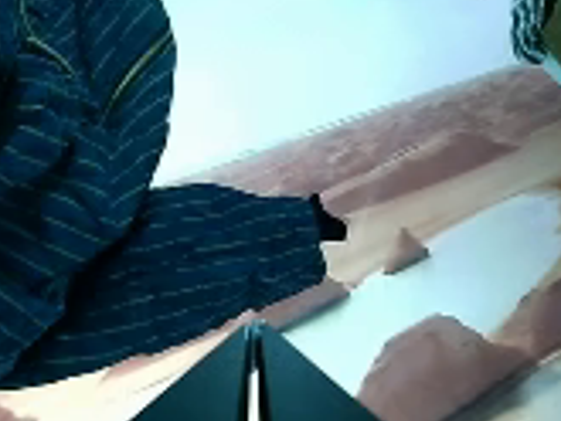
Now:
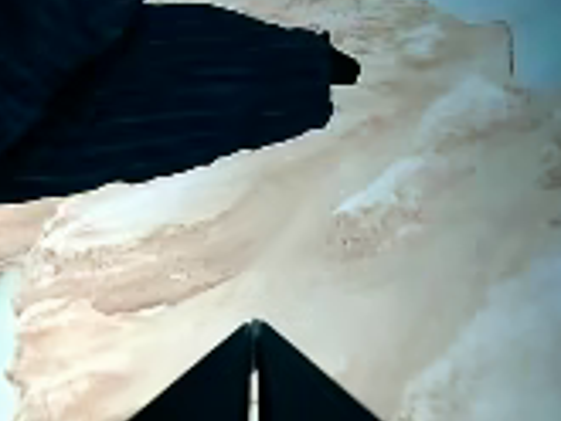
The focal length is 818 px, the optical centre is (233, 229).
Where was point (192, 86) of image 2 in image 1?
[197, 262]
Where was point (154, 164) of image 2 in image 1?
[169, 335]
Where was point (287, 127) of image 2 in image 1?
[287, 286]
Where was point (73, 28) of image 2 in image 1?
[87, 228]
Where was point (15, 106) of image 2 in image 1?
[40, 306]
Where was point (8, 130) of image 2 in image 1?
[36, 327]
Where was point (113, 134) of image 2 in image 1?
[130, 312]
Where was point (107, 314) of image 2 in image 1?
out of view
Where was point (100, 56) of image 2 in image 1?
[113, 245]
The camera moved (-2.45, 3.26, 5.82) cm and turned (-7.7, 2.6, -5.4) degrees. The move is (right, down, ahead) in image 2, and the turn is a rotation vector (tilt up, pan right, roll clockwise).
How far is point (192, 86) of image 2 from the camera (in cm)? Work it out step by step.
Same point in image 1: (197, 262)
Lens distortion: small
Corrected for the turn = (197, 262) rotated by (7.7, -2.6, 5.4) degrees = (162, 147)
Disparity in y = 147 - 86 = 61 px
Pixels from centre = 147 - 229 = -82 px
Depth = (focal length · move down - pixels from centre · move ahead) / disparity = (818 · 3.26 - (-82) · 5.82) / 61 = (2666.68 - (-477.24)) / 61 = 3143.92 / 61 = 51.5 cm
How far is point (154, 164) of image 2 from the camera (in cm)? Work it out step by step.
Same point in image 1: (169, 335)
Lens distortion: small
Corrected for the turn = (169, 335) rotated by (7.7, -2.6, 5.4) degrees = (128, 217)
Disparity in y = 217 - 164 = 53 px
Pixels from centre = 217 - 229 = -12 px
Depth = (focal length · move down - pixels from centre · move ahead) / disparity = (818 · 3.26 - (-12) · 5.82) / 53 = (2666.68 - (-69.84)) / 53 = 2736.52 / 53 = 51.6 cm
